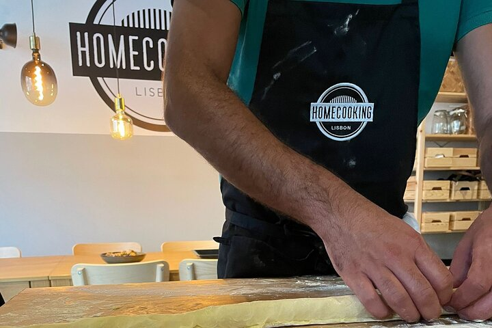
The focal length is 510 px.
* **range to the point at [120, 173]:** 4.20 meters
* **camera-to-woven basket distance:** 4.29 meters
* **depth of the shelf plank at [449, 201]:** 4.40 meters
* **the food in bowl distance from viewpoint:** 3.38 meters
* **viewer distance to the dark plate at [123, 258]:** 3.24 meters
